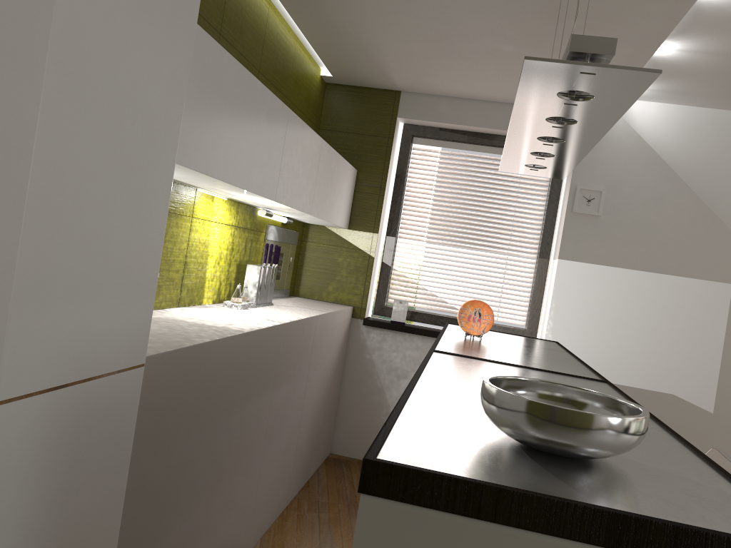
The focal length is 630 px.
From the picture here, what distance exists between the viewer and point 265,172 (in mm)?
2719

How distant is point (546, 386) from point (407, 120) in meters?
3.49

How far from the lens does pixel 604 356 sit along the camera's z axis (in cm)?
419

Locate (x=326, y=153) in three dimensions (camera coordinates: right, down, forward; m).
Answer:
(-0.23, -0.70, 3.66)

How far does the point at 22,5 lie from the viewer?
1061 millimetres

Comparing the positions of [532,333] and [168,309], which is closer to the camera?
[168,309]

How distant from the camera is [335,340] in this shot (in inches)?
163

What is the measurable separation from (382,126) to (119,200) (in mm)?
3322

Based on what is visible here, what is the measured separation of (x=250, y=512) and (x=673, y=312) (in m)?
2.94

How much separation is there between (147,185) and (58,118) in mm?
363

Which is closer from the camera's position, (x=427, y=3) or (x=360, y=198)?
(x=427, y=3)

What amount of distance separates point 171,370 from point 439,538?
1137mm

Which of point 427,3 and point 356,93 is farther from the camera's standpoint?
point 356,93

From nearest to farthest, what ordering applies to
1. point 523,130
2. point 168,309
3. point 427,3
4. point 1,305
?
point 1,305
point 523,130
point 168,309
point 427,3

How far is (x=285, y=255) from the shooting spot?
4276mm

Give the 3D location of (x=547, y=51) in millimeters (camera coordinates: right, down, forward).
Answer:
(957, -1171, 3335)

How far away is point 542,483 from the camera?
3.24 ft

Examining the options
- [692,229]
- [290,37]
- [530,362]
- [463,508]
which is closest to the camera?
[463,508]

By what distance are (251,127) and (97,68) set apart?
1.22 meters

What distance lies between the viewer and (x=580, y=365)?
2.71 meters

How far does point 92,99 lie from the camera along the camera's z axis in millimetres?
1285

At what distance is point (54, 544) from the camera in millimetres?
1406

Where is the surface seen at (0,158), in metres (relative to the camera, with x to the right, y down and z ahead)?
(-0.62, -0.20, 1.07)
